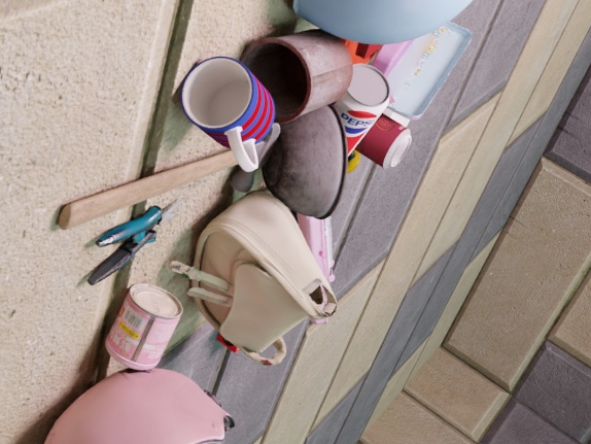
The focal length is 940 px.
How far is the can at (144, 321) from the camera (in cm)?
107.9
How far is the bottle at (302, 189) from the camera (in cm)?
130.1
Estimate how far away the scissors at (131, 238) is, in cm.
99.5
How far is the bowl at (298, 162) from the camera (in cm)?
114.2
